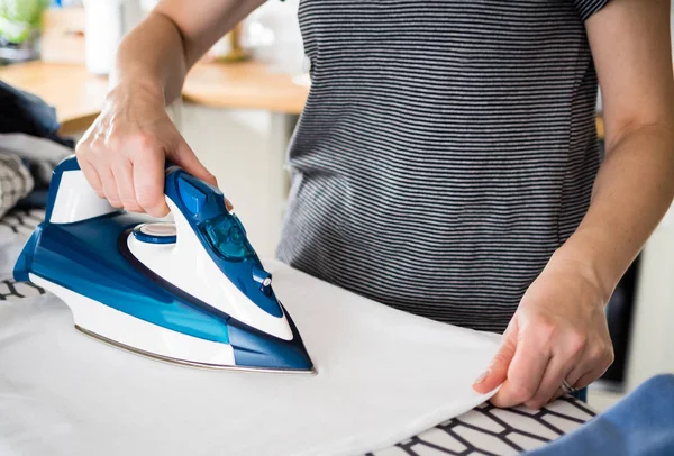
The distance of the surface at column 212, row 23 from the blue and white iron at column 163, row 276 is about 35 centimetres.
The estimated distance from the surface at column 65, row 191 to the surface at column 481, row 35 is 41 centimetres.
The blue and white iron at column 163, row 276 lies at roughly 106 centimetres from the camera.
